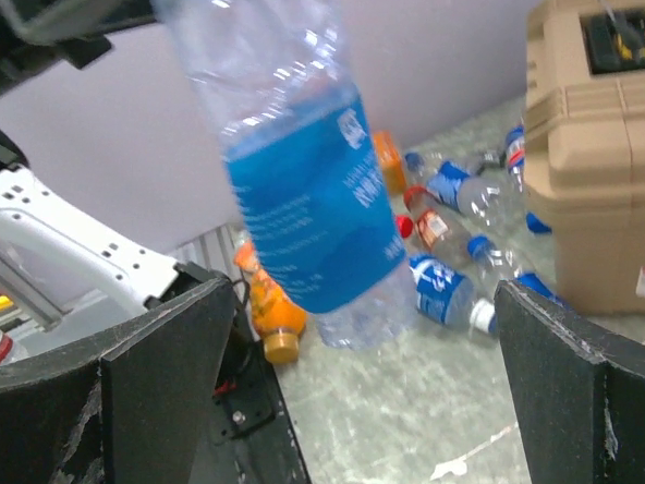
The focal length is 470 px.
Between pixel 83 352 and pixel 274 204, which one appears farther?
pixel 274 204

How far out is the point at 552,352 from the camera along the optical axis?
9.6 cm

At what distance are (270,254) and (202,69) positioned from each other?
0.058m

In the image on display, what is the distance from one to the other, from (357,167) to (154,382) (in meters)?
0.088

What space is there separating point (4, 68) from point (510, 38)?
773mm

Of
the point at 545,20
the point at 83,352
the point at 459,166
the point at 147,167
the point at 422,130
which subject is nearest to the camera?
the point at 83,352

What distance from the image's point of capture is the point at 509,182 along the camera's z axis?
675 mm

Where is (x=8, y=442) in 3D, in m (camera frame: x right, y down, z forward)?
(-0.040, 0.026, 0.066)

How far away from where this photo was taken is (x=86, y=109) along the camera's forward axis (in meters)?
0.664

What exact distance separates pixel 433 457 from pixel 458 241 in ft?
0.811

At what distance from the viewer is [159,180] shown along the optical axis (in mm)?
749

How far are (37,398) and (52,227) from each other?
1.543ft

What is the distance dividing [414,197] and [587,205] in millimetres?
314

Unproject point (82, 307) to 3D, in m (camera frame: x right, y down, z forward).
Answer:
(-0.371, 0.102, 0.789)

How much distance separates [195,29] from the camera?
131 mm

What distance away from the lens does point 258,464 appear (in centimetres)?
49.4

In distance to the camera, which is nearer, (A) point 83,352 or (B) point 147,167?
(A) point 83,352

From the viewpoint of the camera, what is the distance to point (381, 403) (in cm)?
49.5

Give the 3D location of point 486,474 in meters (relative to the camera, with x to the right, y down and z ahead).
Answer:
(0.146, 0.207, 0.408)

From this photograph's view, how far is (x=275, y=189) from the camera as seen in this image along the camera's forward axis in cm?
13.9

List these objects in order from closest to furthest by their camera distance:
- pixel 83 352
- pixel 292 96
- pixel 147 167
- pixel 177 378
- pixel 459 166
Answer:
pixel 83 352, pixel 177 378, pixel 292 96, pixel 459 166, pixel 147 167

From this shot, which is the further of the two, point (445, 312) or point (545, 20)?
point (545, 20)

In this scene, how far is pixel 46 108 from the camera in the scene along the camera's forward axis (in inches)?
25.53
